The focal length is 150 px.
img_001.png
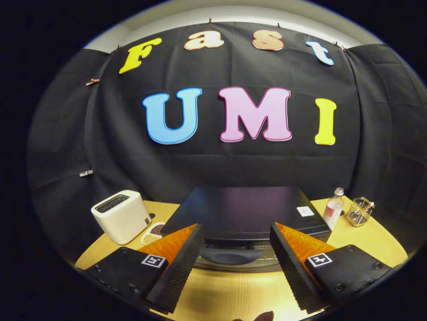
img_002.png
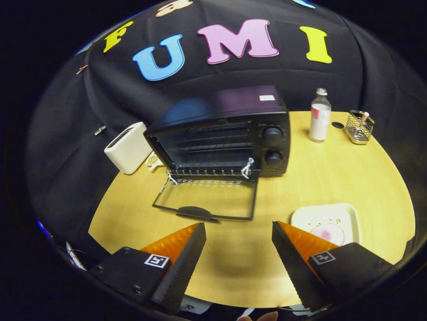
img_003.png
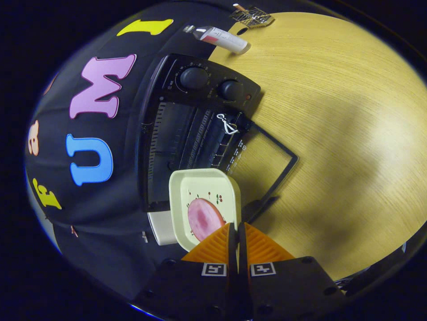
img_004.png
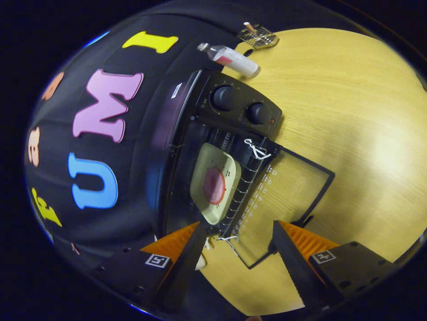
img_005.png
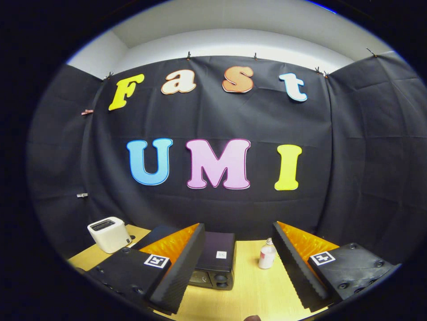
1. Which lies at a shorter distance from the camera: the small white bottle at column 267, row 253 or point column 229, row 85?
small white bottle at column 267, row 253
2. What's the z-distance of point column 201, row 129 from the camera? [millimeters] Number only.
829
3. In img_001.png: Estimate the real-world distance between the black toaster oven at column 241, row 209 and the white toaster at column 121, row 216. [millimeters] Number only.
399
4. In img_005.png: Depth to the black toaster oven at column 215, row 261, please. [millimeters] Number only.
312
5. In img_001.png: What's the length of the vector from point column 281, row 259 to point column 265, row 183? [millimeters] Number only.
668
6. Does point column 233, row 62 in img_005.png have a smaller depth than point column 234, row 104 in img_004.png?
No
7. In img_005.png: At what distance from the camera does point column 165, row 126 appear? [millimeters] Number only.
849
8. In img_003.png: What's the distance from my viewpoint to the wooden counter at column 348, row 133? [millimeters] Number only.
129
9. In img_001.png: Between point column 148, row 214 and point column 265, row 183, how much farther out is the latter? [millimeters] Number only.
187
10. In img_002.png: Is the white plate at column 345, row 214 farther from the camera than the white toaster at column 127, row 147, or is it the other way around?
white toaster
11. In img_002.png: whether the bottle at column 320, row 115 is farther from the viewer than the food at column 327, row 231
Yes
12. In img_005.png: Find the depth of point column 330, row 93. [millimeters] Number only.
730
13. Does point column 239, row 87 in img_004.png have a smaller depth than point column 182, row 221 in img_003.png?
Yes
